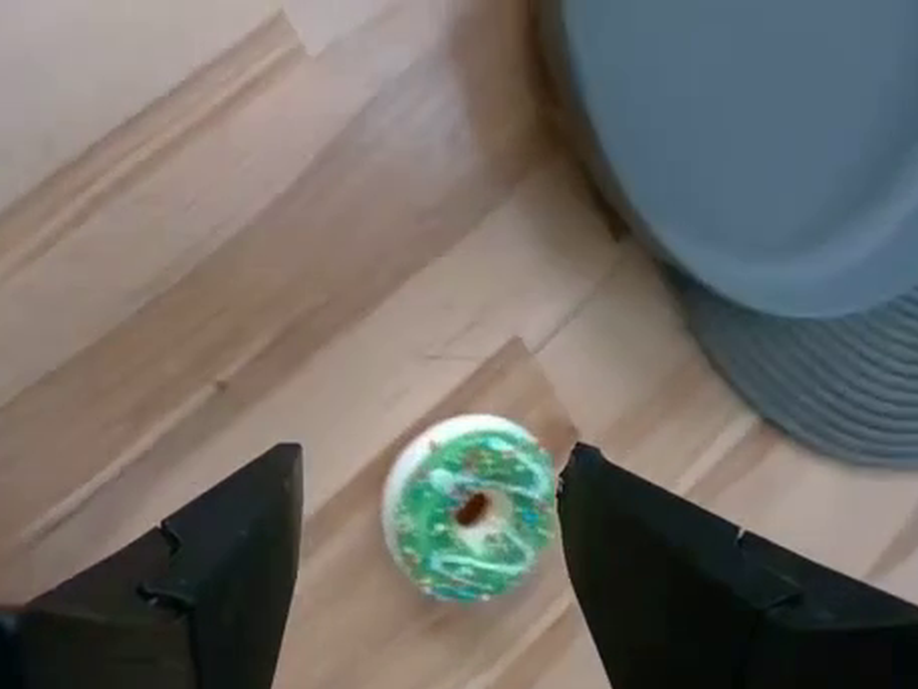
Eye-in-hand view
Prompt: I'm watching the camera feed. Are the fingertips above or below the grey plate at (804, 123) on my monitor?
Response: In the frame, the fingertips are below the grey plate at (804, 123).

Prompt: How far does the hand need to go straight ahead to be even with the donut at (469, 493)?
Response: Still 0.043m.

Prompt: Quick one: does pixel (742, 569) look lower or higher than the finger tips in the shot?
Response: In the shot, pixel (742, 569) appears lower than the finger tips.

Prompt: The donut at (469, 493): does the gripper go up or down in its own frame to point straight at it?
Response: Shift down.

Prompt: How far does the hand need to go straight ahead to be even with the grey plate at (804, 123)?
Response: Still 0.101m.

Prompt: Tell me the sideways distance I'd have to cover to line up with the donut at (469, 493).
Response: Should be 0.011m to the right.

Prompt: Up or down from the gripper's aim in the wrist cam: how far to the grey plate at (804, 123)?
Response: Around 0.058m up, I think.

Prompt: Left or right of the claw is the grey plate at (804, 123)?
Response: For the grey plate at (804, 123), it's right.

